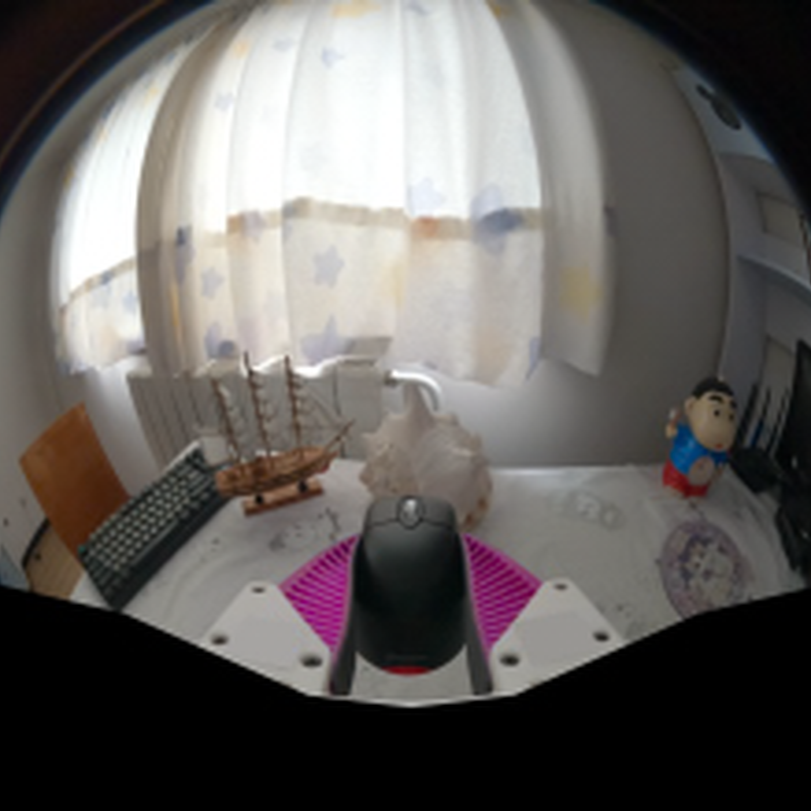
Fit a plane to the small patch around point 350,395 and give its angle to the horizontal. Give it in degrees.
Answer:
89°
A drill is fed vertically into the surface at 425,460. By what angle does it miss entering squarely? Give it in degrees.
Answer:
55°
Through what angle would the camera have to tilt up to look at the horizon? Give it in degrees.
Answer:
27°
